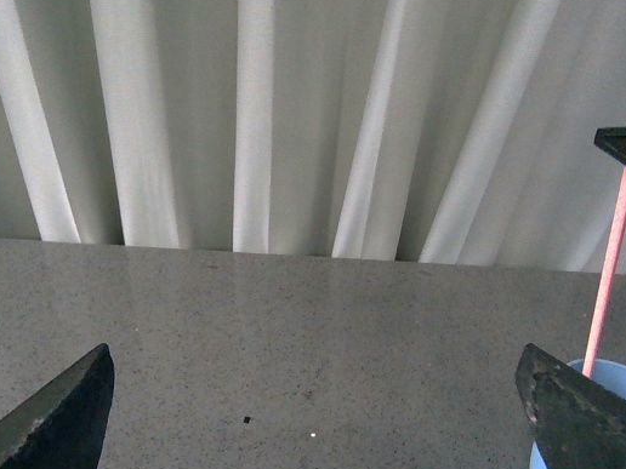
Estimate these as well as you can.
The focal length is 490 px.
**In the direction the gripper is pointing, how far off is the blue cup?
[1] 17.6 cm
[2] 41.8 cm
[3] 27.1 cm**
1

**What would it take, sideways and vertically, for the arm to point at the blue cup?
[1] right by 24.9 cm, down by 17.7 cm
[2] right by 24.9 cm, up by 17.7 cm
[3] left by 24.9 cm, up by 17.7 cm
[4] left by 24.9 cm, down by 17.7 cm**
1

